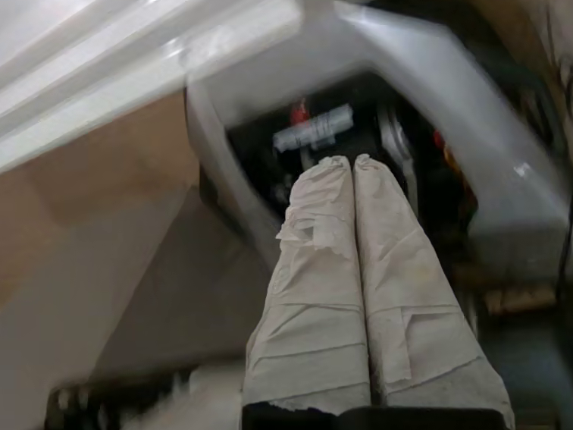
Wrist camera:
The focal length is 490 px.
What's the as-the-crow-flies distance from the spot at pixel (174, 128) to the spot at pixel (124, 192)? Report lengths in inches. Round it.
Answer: Roughly 12 in.
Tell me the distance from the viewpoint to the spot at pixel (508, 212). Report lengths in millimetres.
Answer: Roughly 694 mm.
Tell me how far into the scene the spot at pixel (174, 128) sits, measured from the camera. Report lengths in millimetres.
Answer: Roughly 1093 mm.
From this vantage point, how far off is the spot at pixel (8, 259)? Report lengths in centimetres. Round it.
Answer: Roughly 177 cm.
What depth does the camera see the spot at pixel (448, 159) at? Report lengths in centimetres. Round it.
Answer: Roughly 68 cm.
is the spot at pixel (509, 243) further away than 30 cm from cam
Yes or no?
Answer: Yes.
